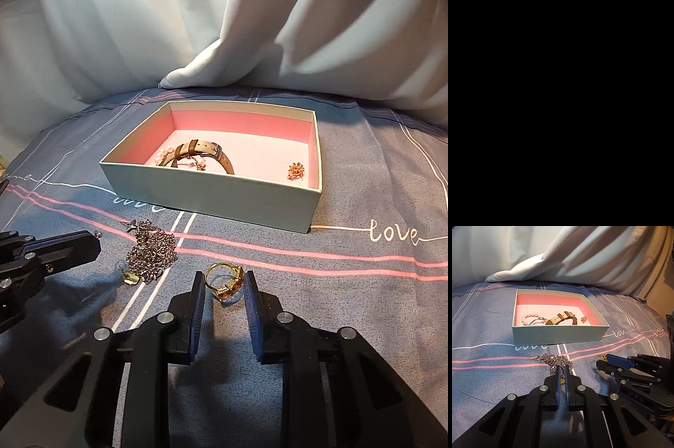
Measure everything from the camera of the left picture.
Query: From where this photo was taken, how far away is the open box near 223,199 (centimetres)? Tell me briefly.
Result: The distance from the camera to the open box near 223,199 is 16.5 cm.
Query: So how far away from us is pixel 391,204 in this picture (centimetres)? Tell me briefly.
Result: The camera is separated from pixel 391,204 by 16.6 cm.
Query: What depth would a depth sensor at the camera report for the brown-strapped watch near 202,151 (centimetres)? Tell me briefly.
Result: The depth of the brown-strapped watch near 202,151 is 15.6 cm.
